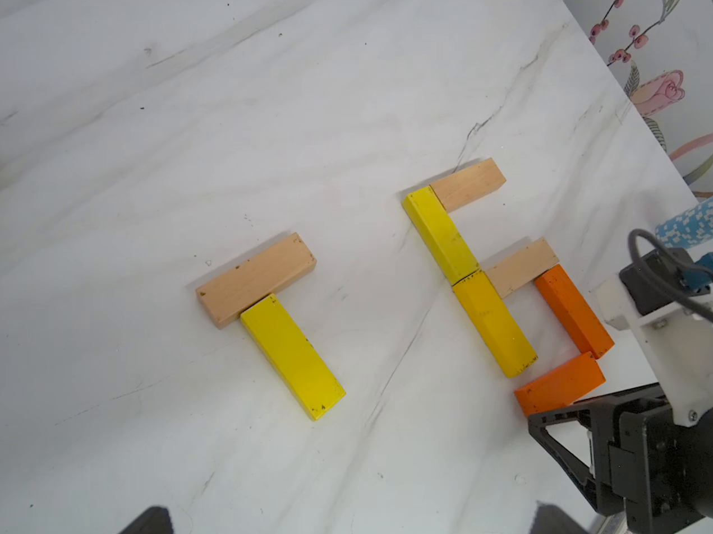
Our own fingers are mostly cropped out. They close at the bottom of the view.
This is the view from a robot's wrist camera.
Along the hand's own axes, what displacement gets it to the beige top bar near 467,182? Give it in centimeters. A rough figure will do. 11 centimeters right / 3 centimeters up / 33 centimeters forward
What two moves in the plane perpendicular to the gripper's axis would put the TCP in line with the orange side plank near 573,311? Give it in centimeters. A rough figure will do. 21 centimeters right / 7 centimeters down
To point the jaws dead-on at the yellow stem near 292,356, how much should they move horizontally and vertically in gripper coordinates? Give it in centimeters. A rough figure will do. 4 centimeters left / 6 centimeters down
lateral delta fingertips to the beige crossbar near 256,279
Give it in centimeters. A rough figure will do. 7 centimeters left
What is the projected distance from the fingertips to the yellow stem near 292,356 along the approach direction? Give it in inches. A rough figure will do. 7 inches
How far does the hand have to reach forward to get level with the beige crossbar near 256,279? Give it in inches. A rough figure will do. 8 inches
